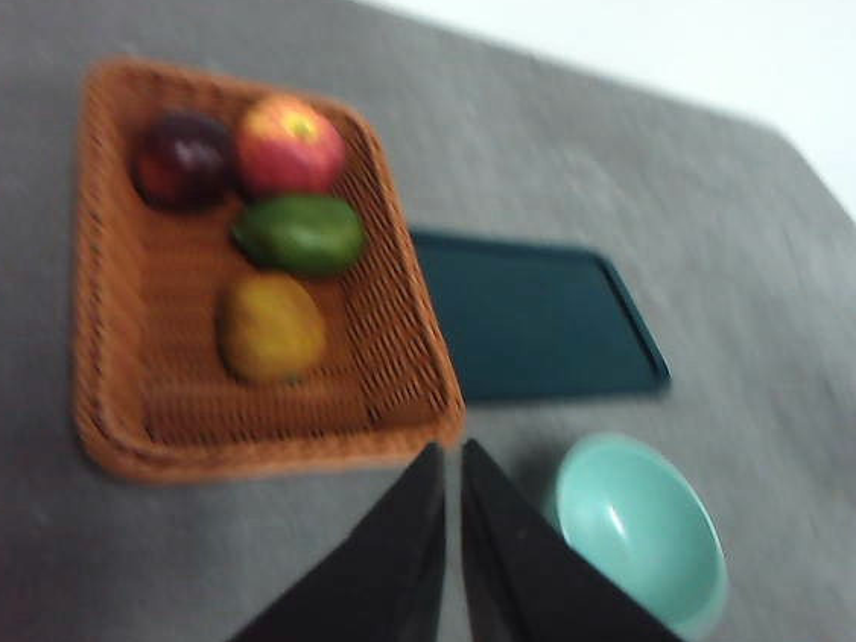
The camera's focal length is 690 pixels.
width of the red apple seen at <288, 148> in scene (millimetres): 70
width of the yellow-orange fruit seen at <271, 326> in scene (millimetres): 59
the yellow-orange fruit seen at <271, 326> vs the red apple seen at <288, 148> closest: yellow-orange fruit
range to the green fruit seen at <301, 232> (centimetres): 42.9
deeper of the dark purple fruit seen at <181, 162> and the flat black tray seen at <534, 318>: flat black tray
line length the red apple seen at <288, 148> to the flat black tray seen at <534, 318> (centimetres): 24.4
